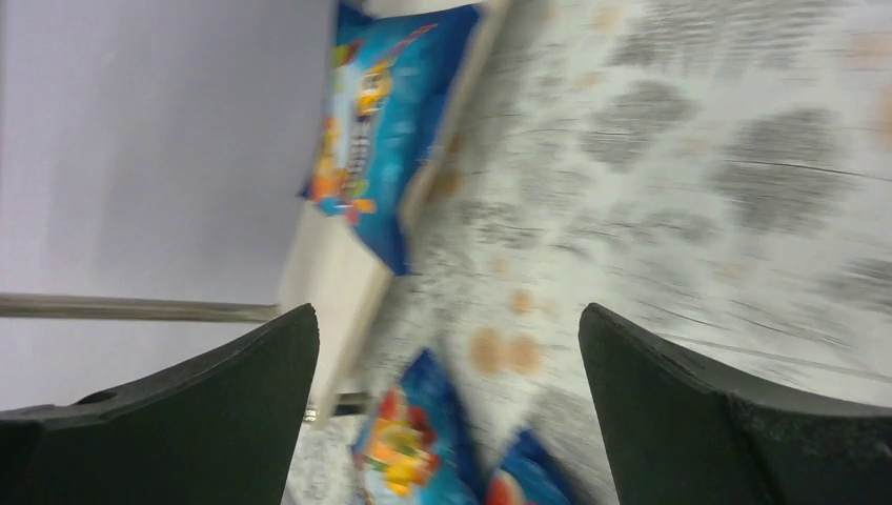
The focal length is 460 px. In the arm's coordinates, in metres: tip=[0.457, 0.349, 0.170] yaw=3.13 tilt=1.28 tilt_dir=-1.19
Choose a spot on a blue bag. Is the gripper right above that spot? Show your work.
Blue bag: at (384, 106)
Going straight down, the gripper lands at: (684, 329)
Offset right in the image ≈ -0.143 m
Offset up in the image ≈ 0.160 m
Image right, in the arm's axes = (cos(yaw), sin(yaw)) = (cos(3.13), sin(3.13)) = (-1.000, 0.012)
Image up, in the arm's axes = (-sin(yaw), cos(yaw)) = (-0.012, -1.000)
Move = offset right × image right + offset up × image up = -0.143 × (-1.000, 0.012) + 0.160 × (-0.012, -1.000) = (0.141, -0.162) m
New position = tip + move = (0.457, 0.349) + (0.141, -0.162) = (0.598, 0.187) m
Distance to move = √(0.141² + (-0.162)²) = 0.215 m
Lined up (within 0.02 m)? 0.215 ≥ 0.02, so no
